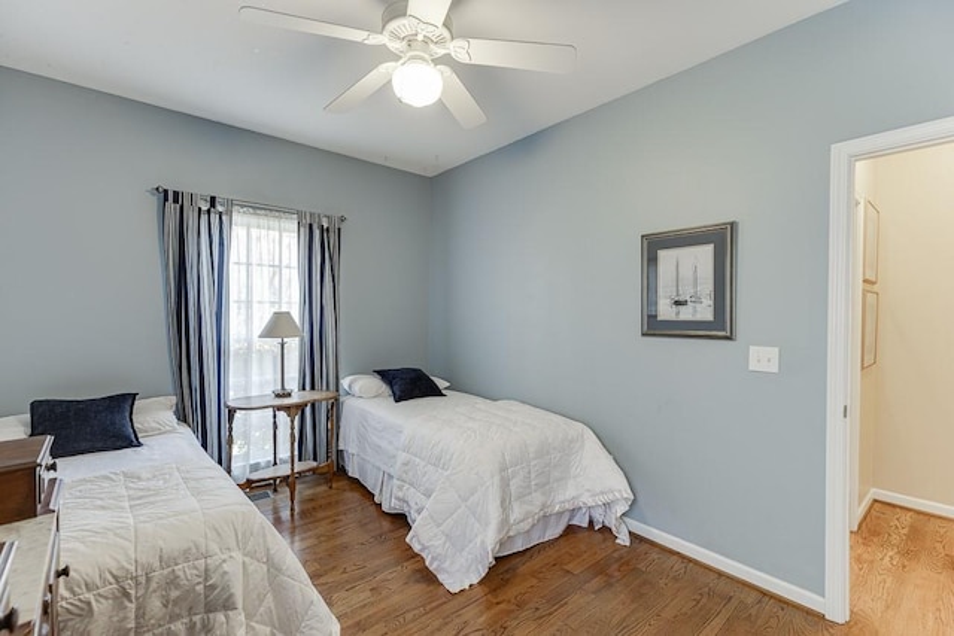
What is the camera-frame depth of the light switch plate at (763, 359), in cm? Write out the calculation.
Edge pixels: (747, 359), (779, 359)
Actual span across the view ~ 15.6 cm
Apparent span = 779 - 747 = 32 px
Focal length ~ 450 px
Depth = focal length * actual span / apparent span = 450 * 15.6 / 32 = 219.4 cm
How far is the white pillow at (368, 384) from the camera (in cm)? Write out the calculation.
Edge pixels: (341, 387), (388, 386)
Actual span across the view ~ 38.0 cm
Apparent span = sqrt((388 - 341)**2 + (387 - 386)**2) = 47 px
Depth = focal length * actual span / apparent span = 450 * 38.0 / 47 = 363.8 cm
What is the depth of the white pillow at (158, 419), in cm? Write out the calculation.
Edge pixels: (132, 418), (177, 418)
Actual span across the view ~ 26.7 cm
Apparent span = 177 - 132 = 45 px
Depth = focal length * actual span / apparent span = 450 * 26.7 / 45 = 267.0 cm
